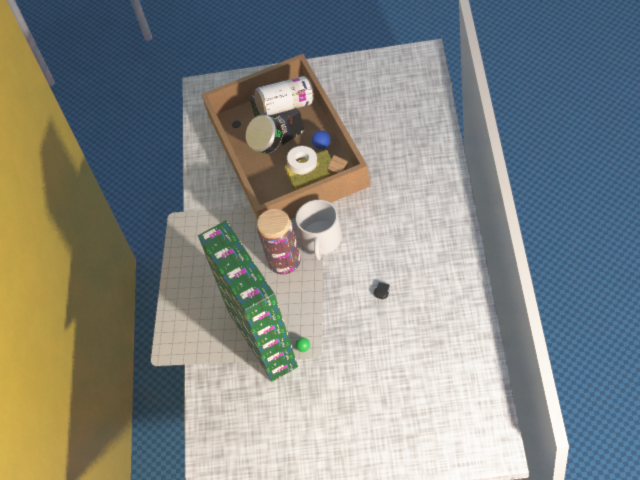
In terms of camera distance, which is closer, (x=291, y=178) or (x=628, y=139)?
(x=291, y=178)

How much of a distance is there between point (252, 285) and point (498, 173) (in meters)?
0.604

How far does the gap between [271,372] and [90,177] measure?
105.2cm

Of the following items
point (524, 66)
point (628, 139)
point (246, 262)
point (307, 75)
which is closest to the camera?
point (246, 262)

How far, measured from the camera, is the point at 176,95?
3683 mm

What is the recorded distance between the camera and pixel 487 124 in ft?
7.557

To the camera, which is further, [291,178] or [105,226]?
[105,226]

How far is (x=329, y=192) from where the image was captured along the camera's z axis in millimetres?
2359

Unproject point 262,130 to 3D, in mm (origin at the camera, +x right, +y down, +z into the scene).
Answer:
(-129, -245, 2416)

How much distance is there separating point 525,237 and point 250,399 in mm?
1312

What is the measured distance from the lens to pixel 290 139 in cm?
249.9

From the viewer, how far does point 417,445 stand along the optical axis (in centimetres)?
204.4

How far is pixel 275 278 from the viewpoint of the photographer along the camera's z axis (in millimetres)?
2297

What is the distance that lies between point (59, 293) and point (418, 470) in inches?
38.98

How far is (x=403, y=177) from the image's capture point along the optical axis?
2404 millimetres

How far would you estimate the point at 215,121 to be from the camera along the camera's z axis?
2469mm

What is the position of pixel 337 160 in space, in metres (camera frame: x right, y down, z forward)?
(0.038, -0.174, 2.356)
